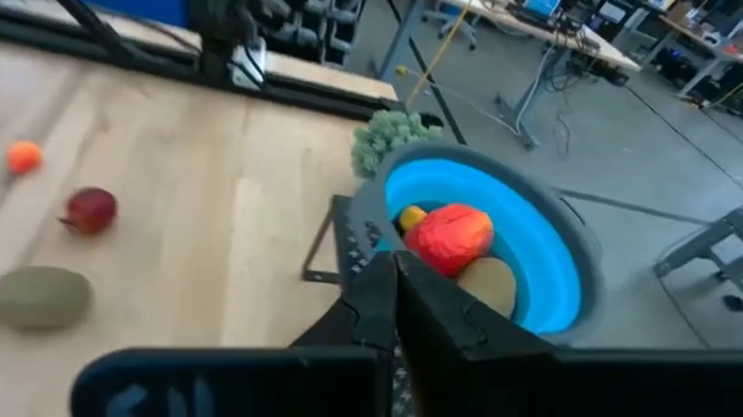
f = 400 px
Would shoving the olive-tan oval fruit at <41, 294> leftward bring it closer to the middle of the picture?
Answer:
No.
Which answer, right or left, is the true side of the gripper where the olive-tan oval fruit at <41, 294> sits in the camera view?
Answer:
Left.
